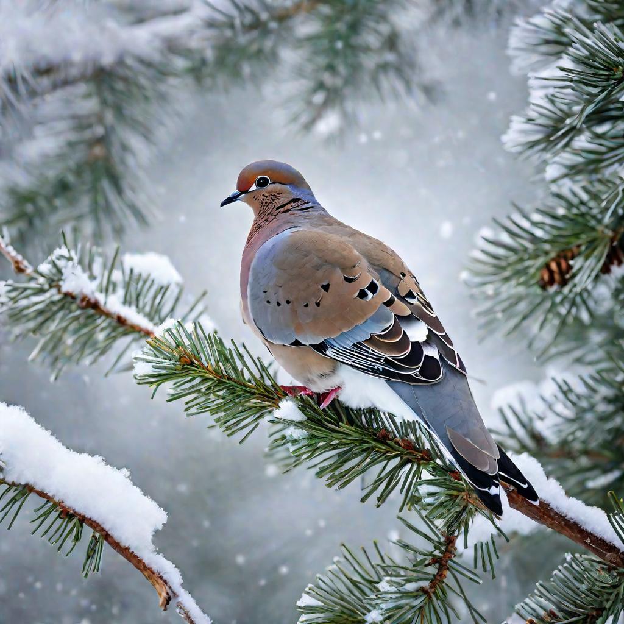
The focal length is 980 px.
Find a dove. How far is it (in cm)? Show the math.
Location: (358, 322)
Edge pixels: (236, 187), (533, 502)
Span in pixels = √((533 − 236)² + (502 − 187)²) = 433 px
True span ≈ 26.5 cm
Distance = focal length × true span ÷ span in pixels = 980 × 26.5 ÷ 433 = 60.0 cm
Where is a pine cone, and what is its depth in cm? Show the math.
Location: (558, 268)
Edge pixels: (542, 287), (577, 245)
Span in pixels = √((577 − 542)² + (287 − 245)²) = 55 px
True span ≈ 3.7 cm
Distance = focal length × true span ÷ span in pixels = 980 × 3.7 ÷ 55 = 65.9 cm
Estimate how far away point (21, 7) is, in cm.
78.9
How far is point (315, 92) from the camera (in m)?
0.881
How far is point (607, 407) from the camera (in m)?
0.691
